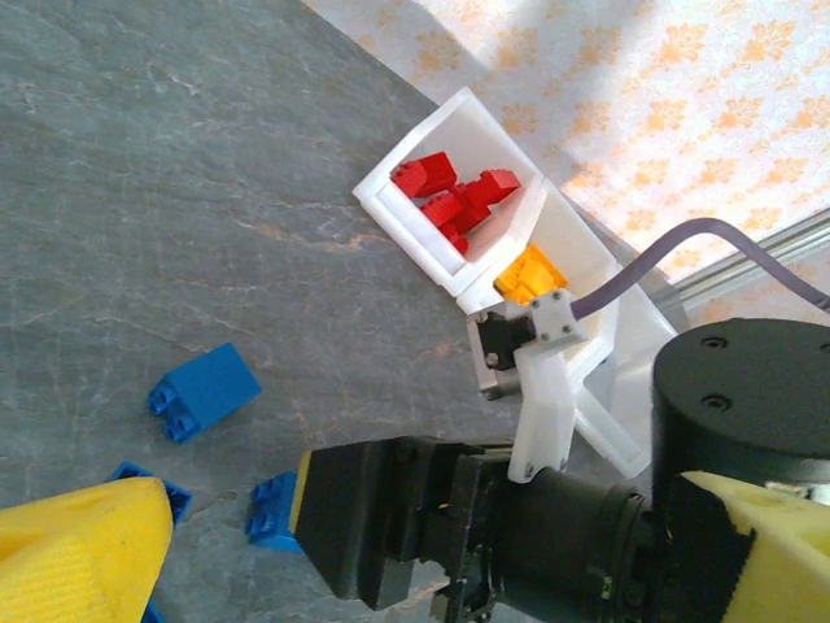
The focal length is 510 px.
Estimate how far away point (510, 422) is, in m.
0.44
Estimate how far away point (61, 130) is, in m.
0.30
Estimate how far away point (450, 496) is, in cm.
17.9
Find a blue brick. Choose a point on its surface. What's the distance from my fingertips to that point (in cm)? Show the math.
Where the fingertips would meet: pixel (415, 501), depth ≈ 9.4 cm
Blue brick: pixel (200, 392), depth ≈ 24.9 cm
Ahead = object depth − fingertip depth = 24.9 − 9.4 = 15.5 cm
Right of the fingertips ≈ -10.3 cm
Down from the fingertips ≈ 0.4 cm
Distance = √(ahead² + right² + down²) = √(15.5² + (-10.3)² + 0.4²) = 18.6 cm
